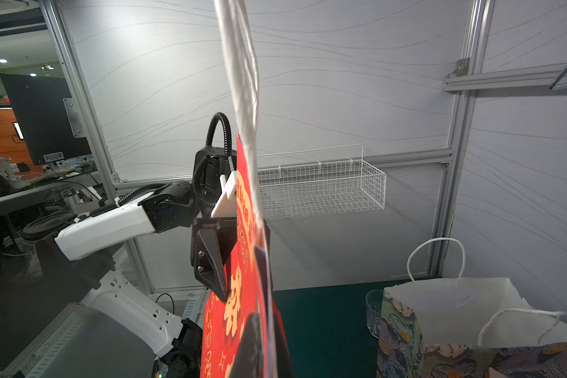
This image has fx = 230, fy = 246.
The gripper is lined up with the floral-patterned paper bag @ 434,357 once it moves 238 mm to the right and 235 mm down.
